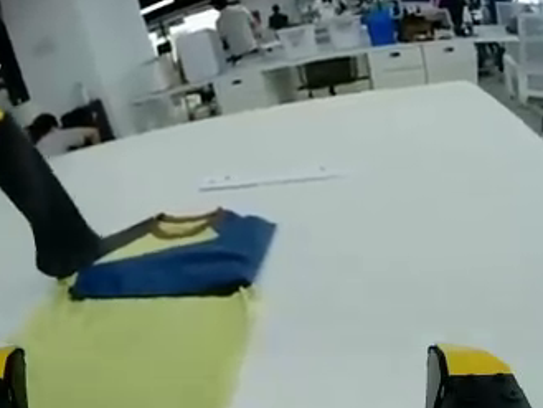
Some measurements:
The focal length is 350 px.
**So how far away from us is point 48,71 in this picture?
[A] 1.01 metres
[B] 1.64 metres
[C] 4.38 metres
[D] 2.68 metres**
[D] 2.68 metres

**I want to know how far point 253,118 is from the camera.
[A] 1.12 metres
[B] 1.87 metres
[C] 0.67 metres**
[A] 1.12 metres

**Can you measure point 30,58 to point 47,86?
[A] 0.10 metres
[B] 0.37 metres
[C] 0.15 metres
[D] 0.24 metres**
[B] 0.37 metres

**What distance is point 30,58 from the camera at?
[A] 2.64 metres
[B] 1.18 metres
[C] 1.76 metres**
[A] 2.64 metres

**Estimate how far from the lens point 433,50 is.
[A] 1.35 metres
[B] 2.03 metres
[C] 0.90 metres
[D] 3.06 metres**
[B] 2.03 metres

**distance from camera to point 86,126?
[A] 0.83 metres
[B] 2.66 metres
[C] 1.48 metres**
[B] 2.66 metres

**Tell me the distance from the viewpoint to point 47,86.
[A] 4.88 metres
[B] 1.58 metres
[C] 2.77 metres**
[C] 2.77 metres

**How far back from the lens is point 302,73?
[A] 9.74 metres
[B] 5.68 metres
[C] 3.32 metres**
[C] 3.32 metres

